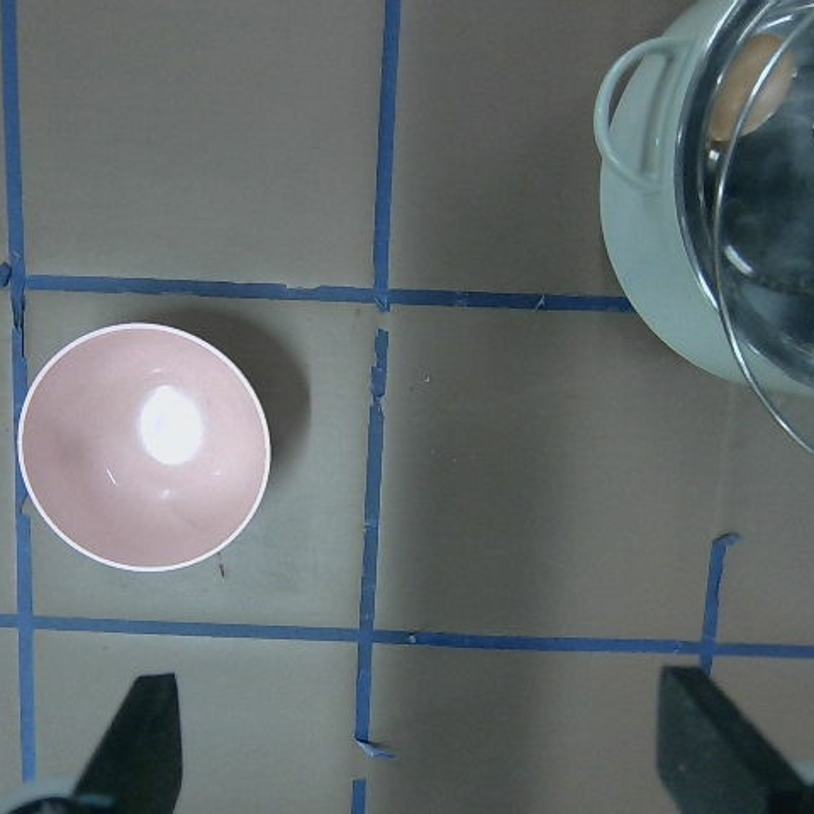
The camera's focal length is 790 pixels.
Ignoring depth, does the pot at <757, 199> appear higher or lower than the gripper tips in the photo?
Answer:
Higher
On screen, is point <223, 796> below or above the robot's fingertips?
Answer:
Below
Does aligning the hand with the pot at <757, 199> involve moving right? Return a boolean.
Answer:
True
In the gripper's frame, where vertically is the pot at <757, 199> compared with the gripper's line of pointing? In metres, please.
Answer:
up 0.146
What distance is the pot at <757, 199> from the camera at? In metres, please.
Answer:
0.459
